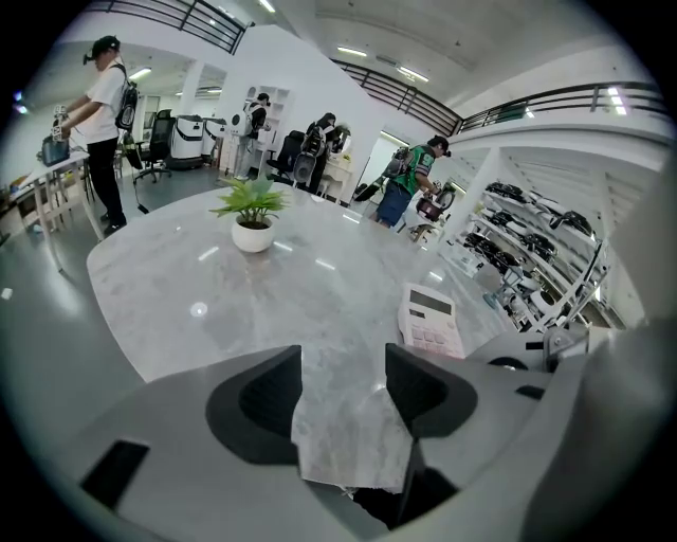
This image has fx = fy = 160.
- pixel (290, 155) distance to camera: 107 in
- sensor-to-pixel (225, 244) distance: 8 in
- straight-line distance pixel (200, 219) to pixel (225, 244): 4 in
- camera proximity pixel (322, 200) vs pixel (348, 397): Pixel (348, 397)
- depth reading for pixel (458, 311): 13 in
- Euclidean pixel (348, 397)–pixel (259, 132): 146 in
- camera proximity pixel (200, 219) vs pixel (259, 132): Pixel (200, 219)
